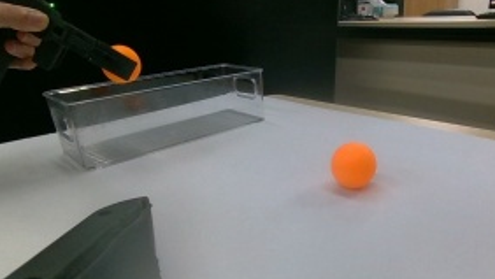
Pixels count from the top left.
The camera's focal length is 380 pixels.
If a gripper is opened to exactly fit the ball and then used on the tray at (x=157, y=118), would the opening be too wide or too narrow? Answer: Too narrow.
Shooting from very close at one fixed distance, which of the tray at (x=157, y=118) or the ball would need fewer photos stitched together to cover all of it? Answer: The ball.
